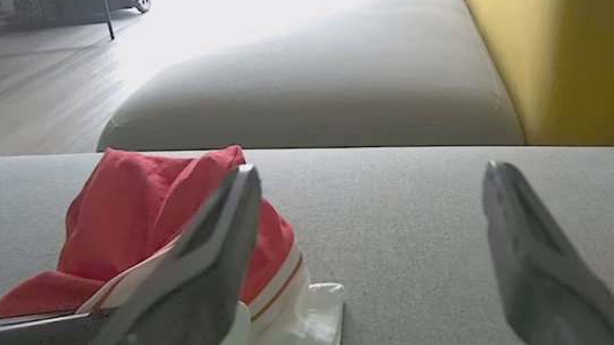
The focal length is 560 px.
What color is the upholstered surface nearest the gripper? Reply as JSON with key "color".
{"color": "gray"}
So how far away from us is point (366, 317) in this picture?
31.2 cm
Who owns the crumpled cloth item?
The photo can't show who owns it.
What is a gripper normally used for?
A gripper is normally used for grasping and holding objects.
